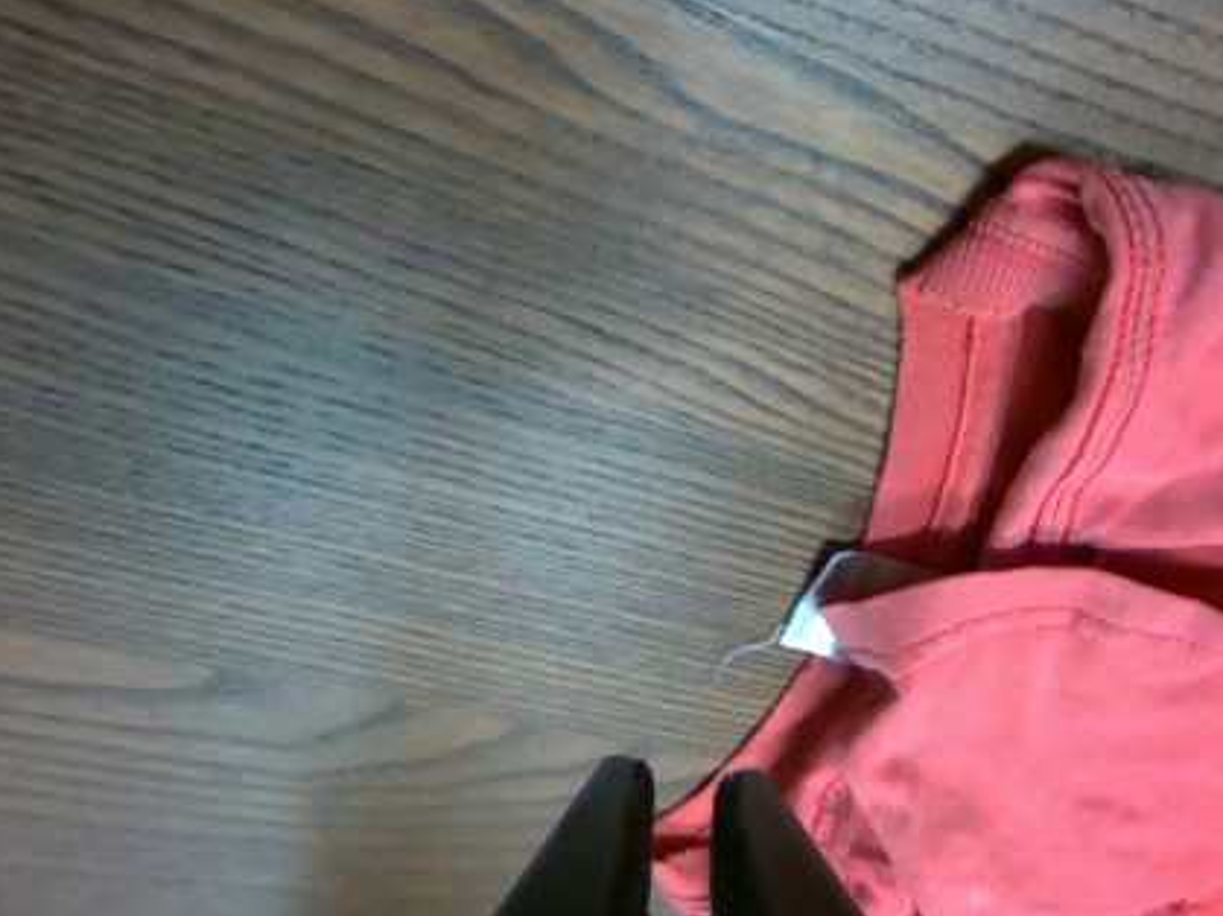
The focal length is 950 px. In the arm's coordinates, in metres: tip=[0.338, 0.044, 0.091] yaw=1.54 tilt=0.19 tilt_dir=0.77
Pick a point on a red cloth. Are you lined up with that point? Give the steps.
Red cloth: pixel (1183, 742)
Spot straight below the gripper: (611, 356)
Gap right in the image ≈ 0.145 m
Gap up in the image ≈ -0.115 m
Image right, in the arm's axes = (cos(yaw), sin(yaw)) = (cos(1.54), sin(1.54)) = (0.031, 1.000)
Image up, in the arm's axes = (-sin(yaw), cos(yaw)) = (-1.000, 0.031)
Move = gap right × image right + gap up × image up = 0.145 × (0.031, 1.000) + (-0.115) × (-1.000, 0.031) = (0.119, 0.141) m
Target = tip + move = (0.338, 0.044) + (0.119, 0.141) = (0.457, 0.185) m
Distance to move = √(0.119² + 0.141²) = 0.185 m
Lined up (within 0.02 m)? 0.185 ≥ 0.02, so no
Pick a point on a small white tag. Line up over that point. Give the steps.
Small white tag: pixel (856, 573)
Spot straight below the gripper: (611, 356)
Gap right in the image ≈ 0.052 m
Gap up in the image ≈ -0.055 m
Image right, in the arm's axes = (cos(yaw), sin(yaw)) = (cos(1.54), sin(1.54)) = (0.031, 1.000)
Image up, in the arm's axes = (-sin(yaw), cos(yaw)) = (-1.000, 0.031)
Move = gap right × image right + gap up × image up = 0.052 × (0.031, 1.000) + (-0.055) × (-1.000, 0.031) = (0.057, 0.050) m
Target = tip + move = (0.338, 0.044) + (0.057, 0.050) = (0.395, 0.094) m
Distance to move = √(0.057² + 0.050²) = 0.076 m
Lined up to begin with (within 0.02 m)? 0.076 ≥ 0.02, so no
